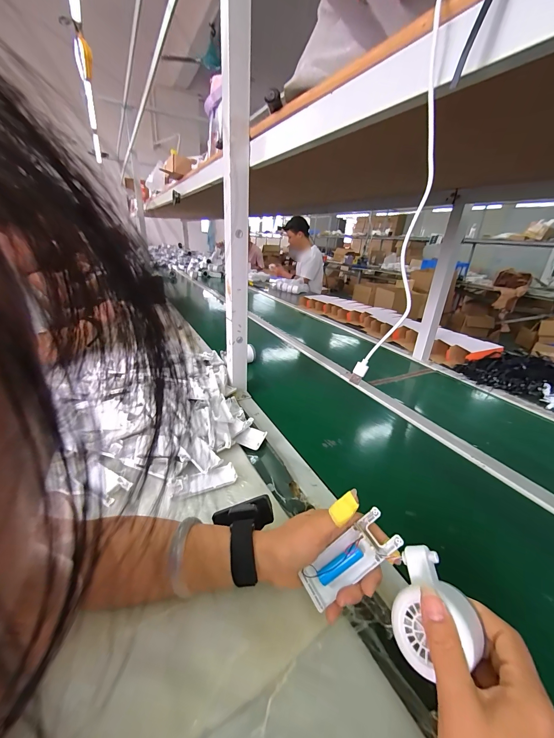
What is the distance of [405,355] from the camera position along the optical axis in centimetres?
106.6

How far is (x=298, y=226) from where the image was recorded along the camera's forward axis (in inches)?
100.36

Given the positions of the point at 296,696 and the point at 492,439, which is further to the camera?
the point at 492,439

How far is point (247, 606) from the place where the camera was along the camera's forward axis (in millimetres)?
299

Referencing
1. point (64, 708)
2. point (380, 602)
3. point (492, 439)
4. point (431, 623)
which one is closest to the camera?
point (431, 623)

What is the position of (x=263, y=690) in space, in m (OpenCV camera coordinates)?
(-0.012, 0.282, 0.253)

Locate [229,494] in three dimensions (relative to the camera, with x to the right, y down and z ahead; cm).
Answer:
(-7.4, 19.5, 44.9)

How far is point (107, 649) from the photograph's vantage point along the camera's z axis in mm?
264

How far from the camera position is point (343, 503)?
0.29m

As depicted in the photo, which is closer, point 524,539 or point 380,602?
point 380,602

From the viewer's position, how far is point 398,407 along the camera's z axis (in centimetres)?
72.5

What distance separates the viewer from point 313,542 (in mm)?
275

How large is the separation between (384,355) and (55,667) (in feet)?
3.76

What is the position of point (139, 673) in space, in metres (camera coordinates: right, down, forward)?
(-0.122, 0.270, 0.256)

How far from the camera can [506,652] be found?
0.21m

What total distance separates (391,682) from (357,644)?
0.04 m

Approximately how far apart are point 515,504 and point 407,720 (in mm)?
402

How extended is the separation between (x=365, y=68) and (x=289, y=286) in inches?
71.44

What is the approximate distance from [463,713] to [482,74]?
44.7 cm

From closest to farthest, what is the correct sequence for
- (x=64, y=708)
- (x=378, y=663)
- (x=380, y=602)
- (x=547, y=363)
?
(x=64, y=708) < (x=378, y=663) < (x=380, y=602) < (x=547, y=363)

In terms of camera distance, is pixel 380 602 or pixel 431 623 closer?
pixel 431 623

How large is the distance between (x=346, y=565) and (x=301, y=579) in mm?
50

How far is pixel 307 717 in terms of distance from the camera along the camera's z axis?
24.1 centimetres
